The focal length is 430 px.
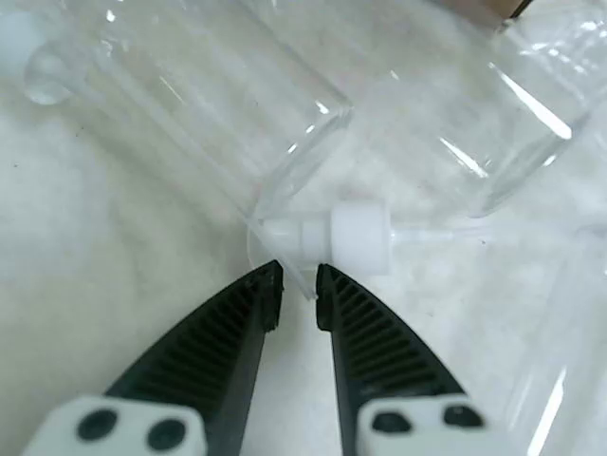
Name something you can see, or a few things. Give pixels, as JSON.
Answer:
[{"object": "fallen bottle", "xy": [229, 105]}]

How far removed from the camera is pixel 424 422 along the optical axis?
0.076 meters

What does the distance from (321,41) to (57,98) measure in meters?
0.106

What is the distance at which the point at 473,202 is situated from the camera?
0.555 ft

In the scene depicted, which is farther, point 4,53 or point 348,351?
point 4,53

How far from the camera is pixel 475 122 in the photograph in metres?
0.176

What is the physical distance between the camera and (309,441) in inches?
5.86

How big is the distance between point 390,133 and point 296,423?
11.5 centimetres

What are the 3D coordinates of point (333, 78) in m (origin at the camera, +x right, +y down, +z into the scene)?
(0.009, -0.062, 0.178)

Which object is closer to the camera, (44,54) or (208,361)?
(208,361)

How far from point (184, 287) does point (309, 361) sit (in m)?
0.054

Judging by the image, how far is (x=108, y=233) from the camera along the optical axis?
0.163 metres

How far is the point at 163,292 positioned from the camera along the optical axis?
0.160 m

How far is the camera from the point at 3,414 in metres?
0.149

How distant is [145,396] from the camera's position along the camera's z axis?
83 millimetres

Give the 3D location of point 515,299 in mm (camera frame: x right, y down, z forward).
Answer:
(77, 27, 163)

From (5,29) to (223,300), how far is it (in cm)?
13.3
